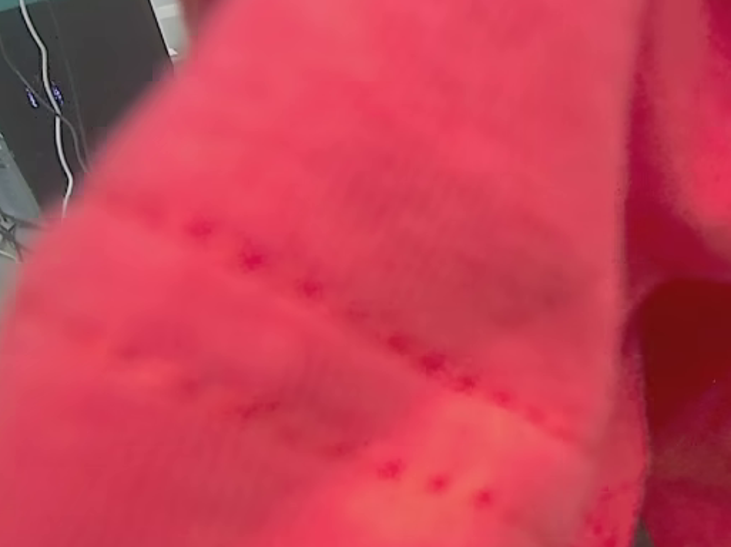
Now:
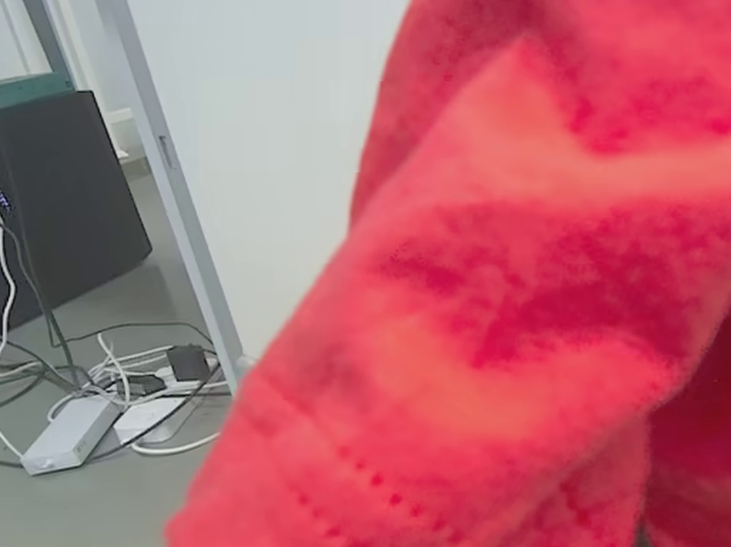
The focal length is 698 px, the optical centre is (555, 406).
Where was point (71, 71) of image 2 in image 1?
out of view
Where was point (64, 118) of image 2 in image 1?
[117, 9]
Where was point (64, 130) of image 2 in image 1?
[117, 21]
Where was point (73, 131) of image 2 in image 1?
[125, 23]
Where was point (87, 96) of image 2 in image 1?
out of view
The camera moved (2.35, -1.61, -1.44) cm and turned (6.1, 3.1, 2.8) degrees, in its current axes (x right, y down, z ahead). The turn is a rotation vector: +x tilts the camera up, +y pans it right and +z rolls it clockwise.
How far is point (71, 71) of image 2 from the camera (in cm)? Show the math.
Same point in image 1: out of view, so can't triangulate
Depth by eye ≈ 160.9 cm
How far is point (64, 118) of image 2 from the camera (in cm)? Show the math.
Same point in image 1: (117, 9)
Lens distortion: too large to triangulate
Depth by eye ≈ 165.0 cm
